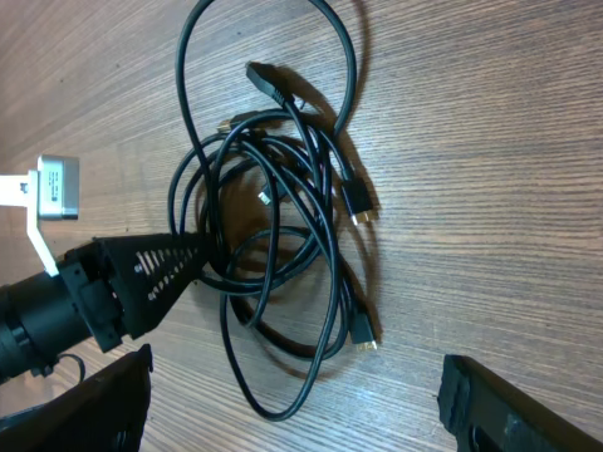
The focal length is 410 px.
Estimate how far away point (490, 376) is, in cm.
8.1
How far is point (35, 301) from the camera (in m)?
0.251
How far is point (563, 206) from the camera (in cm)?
18.7
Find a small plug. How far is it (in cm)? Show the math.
Position in the image: (359, 206)
Opposite edges: (351, 180), (364, 221)
Size in the image = √((364 − 351)² + (221 − 180)²) = 43 px
Real size ≈ 2.6 cm
Depth = focal length × real size / size in the image = 410 × 2.6 / 43 = 24.8 cm
